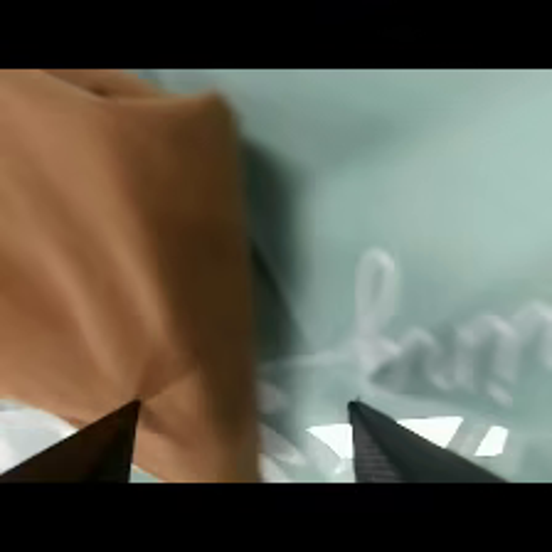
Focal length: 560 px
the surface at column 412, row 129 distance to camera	13.2 cm
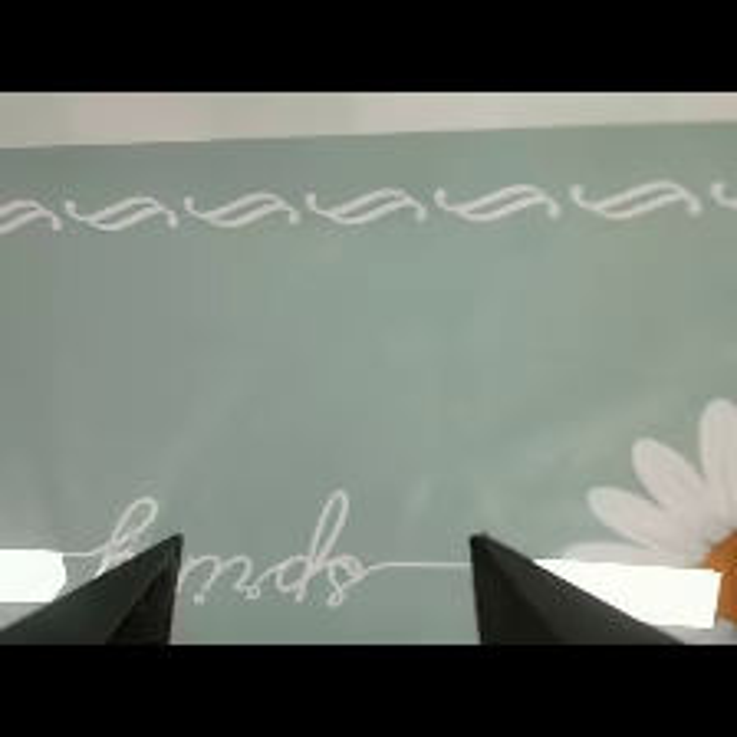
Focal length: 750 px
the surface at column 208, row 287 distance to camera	24.2 cm
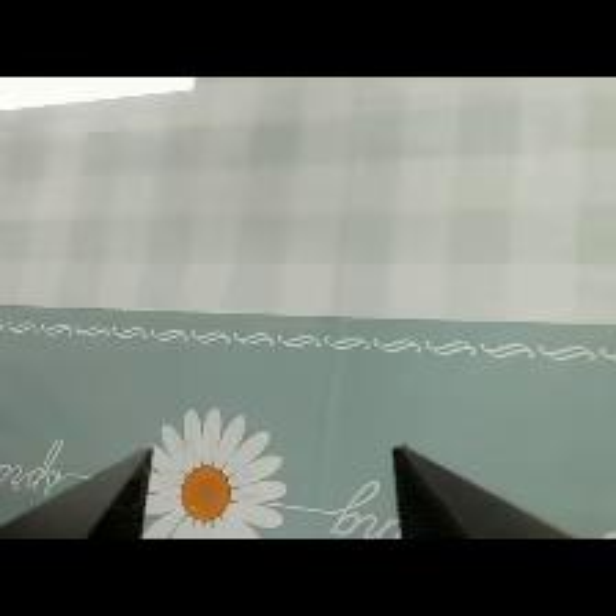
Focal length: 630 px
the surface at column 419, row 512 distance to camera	17.3 cm
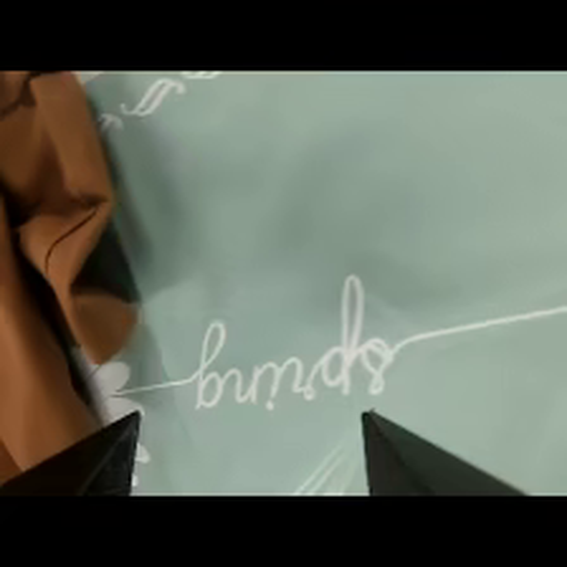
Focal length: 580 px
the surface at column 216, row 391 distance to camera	27.4 cm
